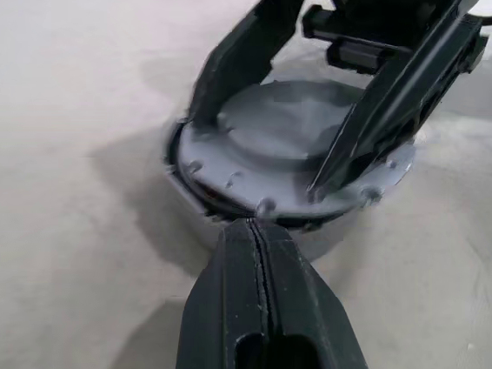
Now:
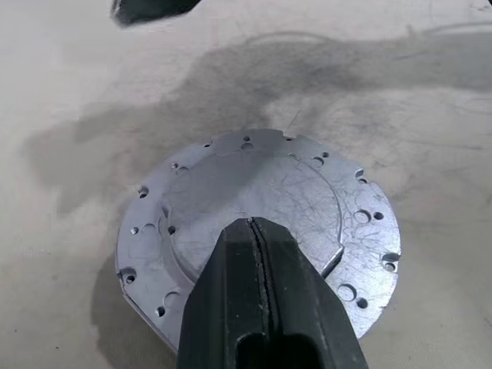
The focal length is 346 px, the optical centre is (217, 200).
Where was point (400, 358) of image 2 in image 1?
[389, 278]
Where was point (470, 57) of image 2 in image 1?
out of view
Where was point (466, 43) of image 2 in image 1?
out of view
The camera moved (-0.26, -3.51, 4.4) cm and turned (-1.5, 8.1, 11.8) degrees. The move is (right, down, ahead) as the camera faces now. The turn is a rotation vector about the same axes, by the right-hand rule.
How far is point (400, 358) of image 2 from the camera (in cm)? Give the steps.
In image 1: (389, 278)
Lens distortion: small
Corrected for the turn = (389, 278) rotated by (1.5, -8.1, -11.8) degrees = (342, 235)
Shift in y = 235 - 358 = -123 px
Pixels from centre = 235 - 200 = 35 px
Depth = (focal length * move down - pixels from centre * move ahead) / shift = (346 * (-3.51) - 35 * 4.4) / (-123) = (-1214.46 - 154) / (-123) = -1368.46 / (-123) = 11.1 cm
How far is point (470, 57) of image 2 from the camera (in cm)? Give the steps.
In image 1: out of view, so can't triangulate
Depth ≈ 21.5 cm
